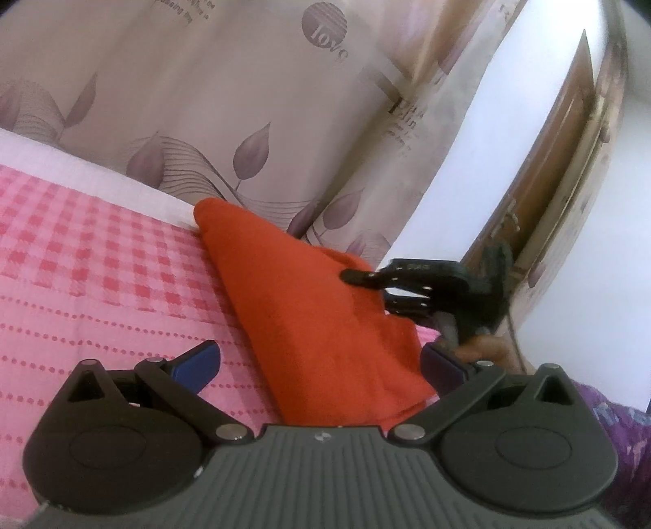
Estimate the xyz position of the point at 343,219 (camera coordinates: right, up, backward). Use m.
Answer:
(0.040, 0.096, -0.523)

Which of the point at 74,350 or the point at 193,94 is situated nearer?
the point at 74,350

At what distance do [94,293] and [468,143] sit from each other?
30.97 inches

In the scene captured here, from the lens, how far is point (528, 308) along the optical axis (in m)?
1.22

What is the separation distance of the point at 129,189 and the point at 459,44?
1.909 ft

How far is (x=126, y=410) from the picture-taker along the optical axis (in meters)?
0.06

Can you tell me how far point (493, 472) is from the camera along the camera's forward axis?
4.4 cm

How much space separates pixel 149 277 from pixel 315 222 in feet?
1.16

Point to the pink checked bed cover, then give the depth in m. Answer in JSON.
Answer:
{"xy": [101, 265], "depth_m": 0.184}

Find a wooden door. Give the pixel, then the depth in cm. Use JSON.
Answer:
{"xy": [549, 183], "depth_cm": 98.2}

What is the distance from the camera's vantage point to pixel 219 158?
38.8 cm

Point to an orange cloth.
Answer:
[305, 293]

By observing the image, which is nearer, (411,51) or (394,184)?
(411,51)

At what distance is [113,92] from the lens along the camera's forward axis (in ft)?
0.81

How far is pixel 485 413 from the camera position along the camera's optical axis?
63mm

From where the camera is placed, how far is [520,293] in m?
1.19

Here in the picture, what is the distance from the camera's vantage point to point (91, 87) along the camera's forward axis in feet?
0.74

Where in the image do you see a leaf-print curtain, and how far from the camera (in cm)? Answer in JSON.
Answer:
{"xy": [244, 102], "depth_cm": 35.5}

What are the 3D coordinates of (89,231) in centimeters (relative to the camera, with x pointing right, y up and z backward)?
(-19.3, 3.6, -19.9)

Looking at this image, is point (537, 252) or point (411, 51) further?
point (537, 252)

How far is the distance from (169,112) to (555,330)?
1.62 m
